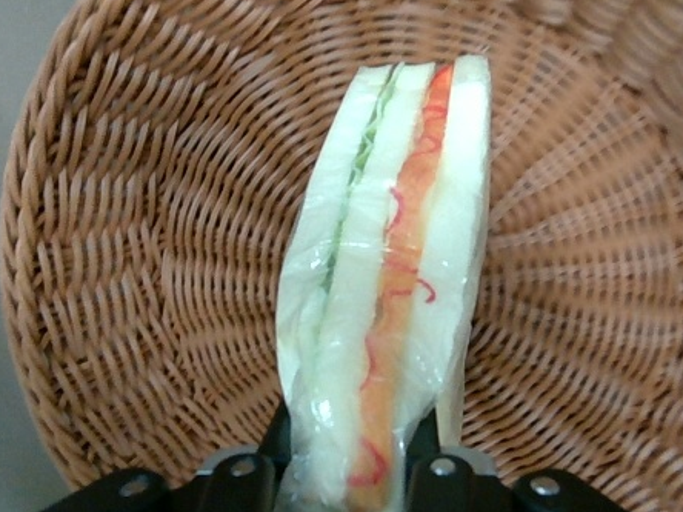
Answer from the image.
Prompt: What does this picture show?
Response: It shows a gripper holding a plastic-wrapped sandwich over a brown woven basket.

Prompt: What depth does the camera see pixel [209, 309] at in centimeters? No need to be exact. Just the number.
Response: 26

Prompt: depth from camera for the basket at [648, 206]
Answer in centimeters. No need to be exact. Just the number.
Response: 21

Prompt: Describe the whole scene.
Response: A sandwich in clear plastic wrapping is held between the black jaws of a gripper at the bottom of the view. It has white bread with green and orange fillings showing along its side. Behind it is a round brown wicker basket, with a plain grey surface visible at the left.

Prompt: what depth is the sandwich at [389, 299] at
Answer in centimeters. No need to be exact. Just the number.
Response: 15

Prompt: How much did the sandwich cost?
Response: Can't tell from the photo.

